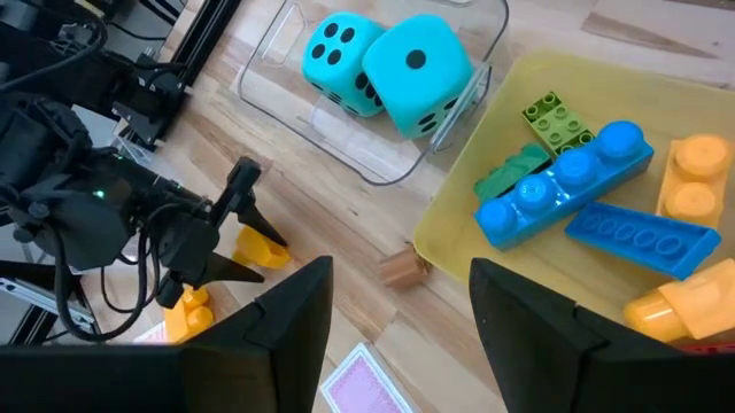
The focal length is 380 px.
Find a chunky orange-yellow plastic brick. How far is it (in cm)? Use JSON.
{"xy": [701, 154], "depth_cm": 22.5}
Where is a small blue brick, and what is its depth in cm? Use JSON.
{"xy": [667, 244], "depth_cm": 21.8}
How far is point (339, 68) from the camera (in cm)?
36.3
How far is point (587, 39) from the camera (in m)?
0.333
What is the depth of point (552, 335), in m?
0.066
